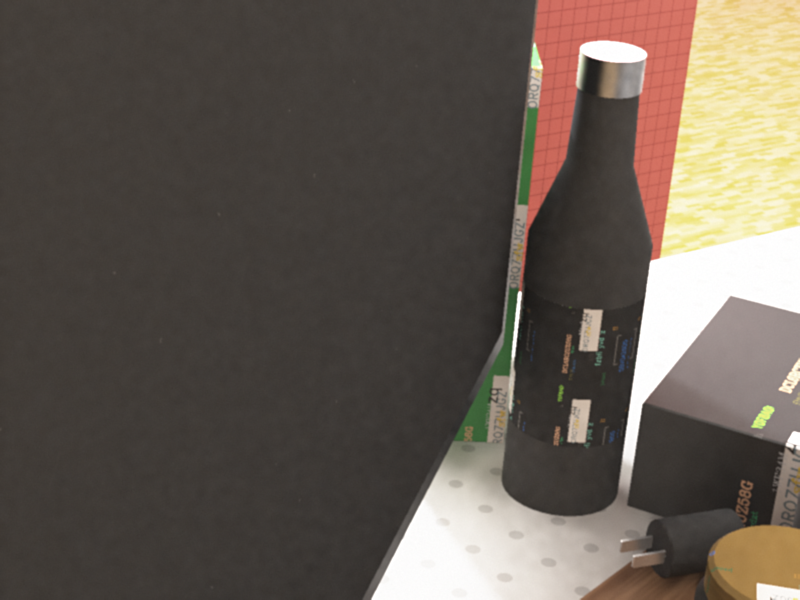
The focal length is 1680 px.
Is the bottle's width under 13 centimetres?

yes

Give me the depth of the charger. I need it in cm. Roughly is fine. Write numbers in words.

seventy-eight centimetres

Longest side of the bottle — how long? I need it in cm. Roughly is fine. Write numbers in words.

twenty-four centimetres

